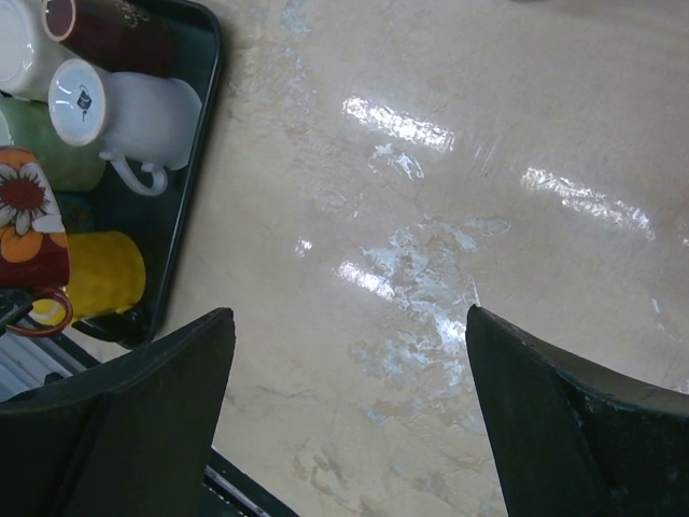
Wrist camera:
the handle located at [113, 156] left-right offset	20.3 centimetres to the left.
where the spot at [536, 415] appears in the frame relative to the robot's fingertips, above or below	Below.
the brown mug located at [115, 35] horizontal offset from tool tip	19.8 centimetres to the left.
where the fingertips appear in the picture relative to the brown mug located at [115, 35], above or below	Below.
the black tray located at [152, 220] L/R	Left.
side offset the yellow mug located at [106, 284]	24.0 centimetres to the left.
